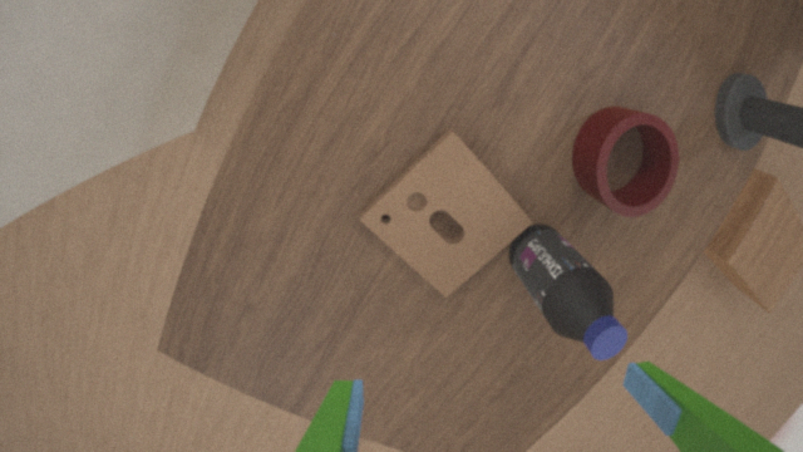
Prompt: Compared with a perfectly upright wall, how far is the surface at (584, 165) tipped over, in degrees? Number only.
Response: 0

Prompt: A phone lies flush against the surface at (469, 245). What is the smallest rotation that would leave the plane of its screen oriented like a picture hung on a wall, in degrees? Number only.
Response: 89

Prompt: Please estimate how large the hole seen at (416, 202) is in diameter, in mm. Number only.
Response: 18

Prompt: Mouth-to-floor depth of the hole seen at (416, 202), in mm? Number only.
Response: 7

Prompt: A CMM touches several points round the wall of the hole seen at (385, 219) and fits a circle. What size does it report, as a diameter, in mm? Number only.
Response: 9

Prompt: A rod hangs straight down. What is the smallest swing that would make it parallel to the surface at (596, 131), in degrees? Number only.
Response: 0

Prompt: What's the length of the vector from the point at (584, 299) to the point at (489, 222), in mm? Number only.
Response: 118

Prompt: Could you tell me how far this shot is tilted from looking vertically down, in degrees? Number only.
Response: 22

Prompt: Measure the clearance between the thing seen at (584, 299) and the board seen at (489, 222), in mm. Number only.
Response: 6

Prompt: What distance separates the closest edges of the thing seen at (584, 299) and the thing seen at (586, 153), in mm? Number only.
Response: 48

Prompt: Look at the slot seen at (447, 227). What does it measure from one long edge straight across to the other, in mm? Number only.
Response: 20

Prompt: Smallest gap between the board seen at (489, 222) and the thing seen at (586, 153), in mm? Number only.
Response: 61

